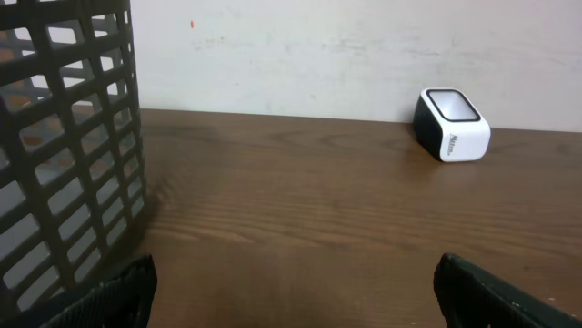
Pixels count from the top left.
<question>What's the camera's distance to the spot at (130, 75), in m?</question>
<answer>~0.235 m.</answer>
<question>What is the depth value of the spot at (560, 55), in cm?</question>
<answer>~54.7 cm.</answer>
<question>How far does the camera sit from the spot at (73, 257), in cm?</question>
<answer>~20.6 cm.</answer>
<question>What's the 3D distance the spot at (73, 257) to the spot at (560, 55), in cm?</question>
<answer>~78.6 cm.</answer>
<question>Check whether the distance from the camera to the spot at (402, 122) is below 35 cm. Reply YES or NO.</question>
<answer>NO.</answer>
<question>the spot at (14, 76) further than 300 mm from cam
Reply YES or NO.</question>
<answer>NO.</answer>
